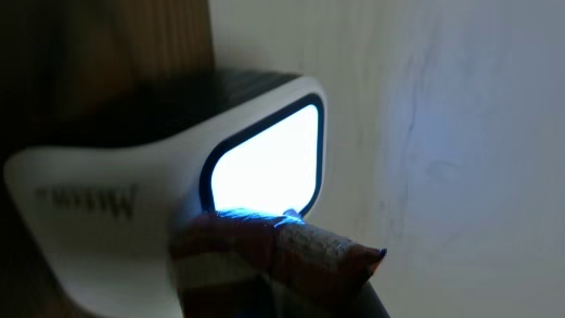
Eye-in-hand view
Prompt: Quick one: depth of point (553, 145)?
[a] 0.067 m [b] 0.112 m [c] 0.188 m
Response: [c] 0.188 m

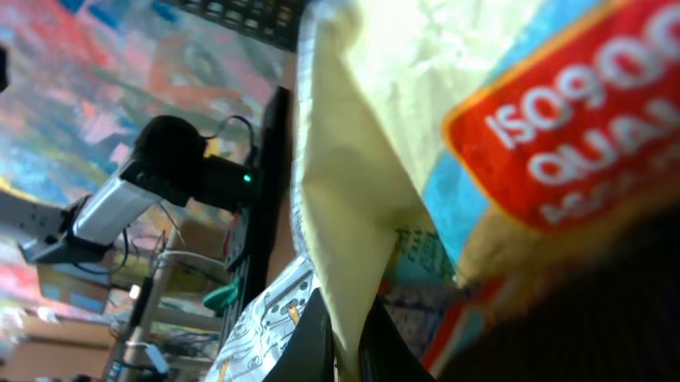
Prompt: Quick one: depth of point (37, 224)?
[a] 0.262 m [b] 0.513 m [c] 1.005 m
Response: [b] 0.513 m

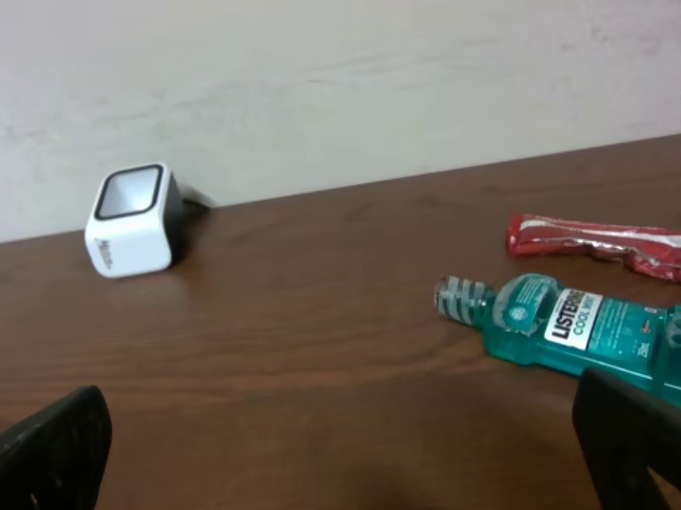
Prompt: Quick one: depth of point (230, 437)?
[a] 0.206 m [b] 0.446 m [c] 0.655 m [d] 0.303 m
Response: [d] 0.303 m

